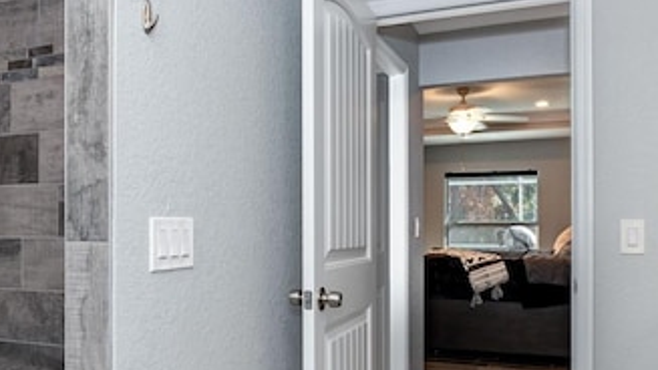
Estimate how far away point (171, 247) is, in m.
1.479
